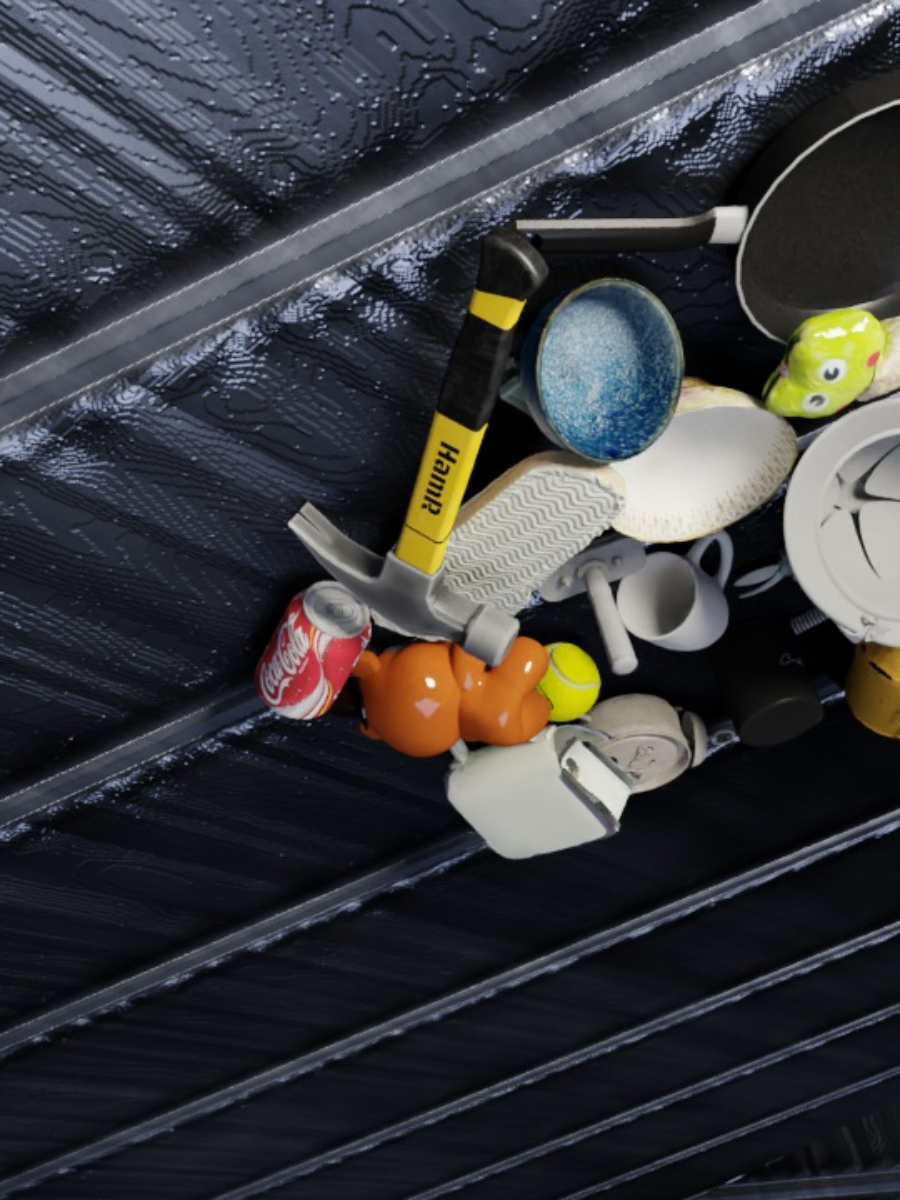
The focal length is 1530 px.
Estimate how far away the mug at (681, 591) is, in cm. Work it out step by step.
Edges: (698, 539), (698, 651)
Physical size parallel to the image plane ≈ 9.0 cm
Apparent size = 651 − 539 = 112 px
Depth = focal length × physical size ÷ apparent size = 1530 × 9.0 ÷ 112 = 122.9 cm
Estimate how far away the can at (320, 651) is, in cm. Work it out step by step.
Edges: (343, 586), (274, 712)
Physical size parallel to the image plane ≈ 10.8 cm
Apparent size = √((343 − 274)² + (712 − 586)²) = 144 px
Depth = focal length × physical size ÷ apparent size = 1530 × 10.8 ÷ 144 = 114.8 cm
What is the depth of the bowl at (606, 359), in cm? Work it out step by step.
Edges: (600, 278), (600, 464)
Physical size parallel to the image plane ≈ 11.8 cm
Apparent size = 464 − 278 = 186 px
Depth = focal length × physical size ÷ apparent size = 1530 × 11.8 ÷ 186 = 97.1 cm
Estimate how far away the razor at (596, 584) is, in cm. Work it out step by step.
Edges: (614, 538), (615, 674)
Physical size parallel to the image plane ≈ 10.4 cm
Apparent size = √((615 − 614)² + (674 − 538)²) = 136 px
Depth = focal length × physical size ÷ apparent size = 1530 × 10.4 ÷ 136 = 117.0 cm
